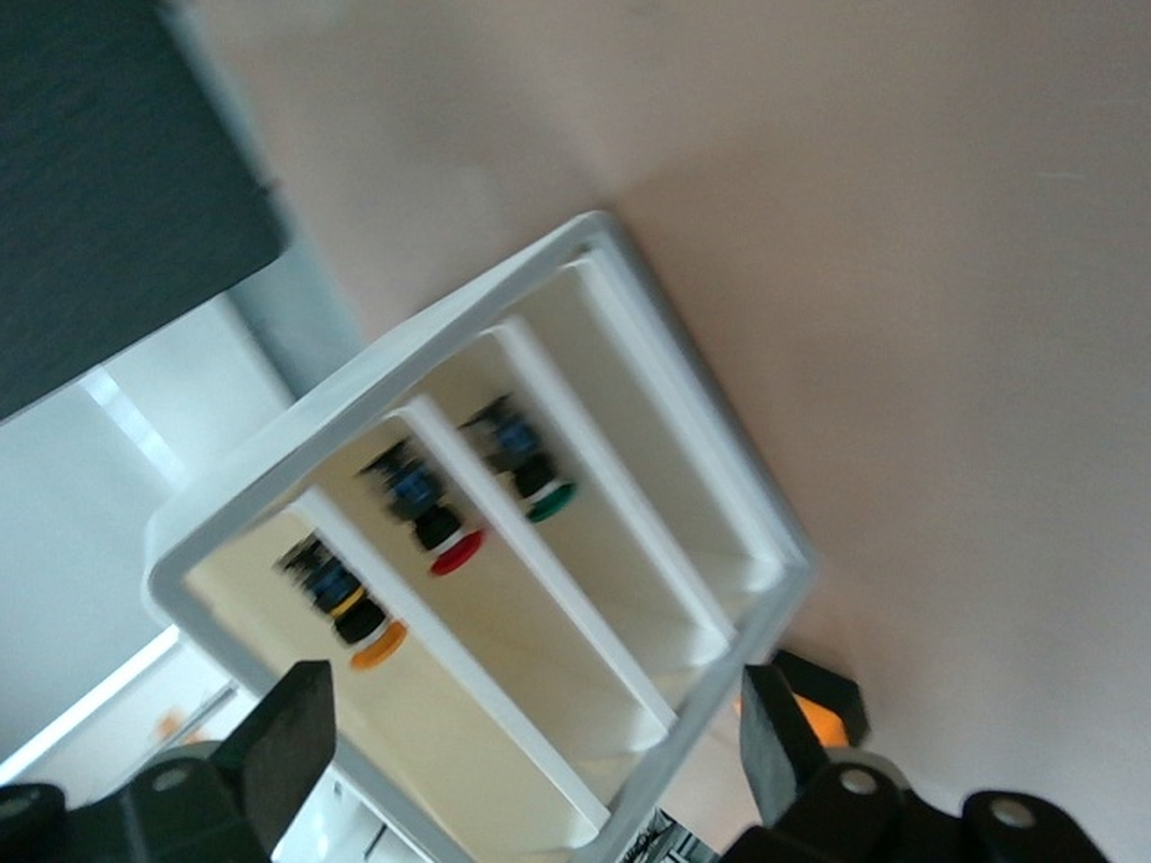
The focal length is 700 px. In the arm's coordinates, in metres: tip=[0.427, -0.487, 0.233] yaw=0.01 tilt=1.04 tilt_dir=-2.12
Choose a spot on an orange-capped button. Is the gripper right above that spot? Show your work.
Orange-capped button: at (355, 621)
Where the gripper would land: (957, 234)
Offset right in the image ≈ -0.157 m
Offset up in the image ≈ -0.193 m
Image right, in the arm's axes = (cos(yaw), sin(yaw)) = (cos(0.01), sin(0.01)) = (1.000, 0.010)
Image up, in the arm's axes = (-sin(yaw), cos(yaw)) = (-0.010, 1.000)
Move = offset right × image right + offset up × image up = -0.157 × (1.000, 0.010) + (-0.193) × (-0.010, 1.000) = (-0.155, -0.195) m
New position = tip + move = (0.427, -0.487) + (-0.155, -0.195) = (0.272, -0.682) m
Length of the move = √((-0.155)² + (-0.195)²) = 0.249 m
Lined up (within 0.02 m)? 0.249 ≥ 0.02, so no
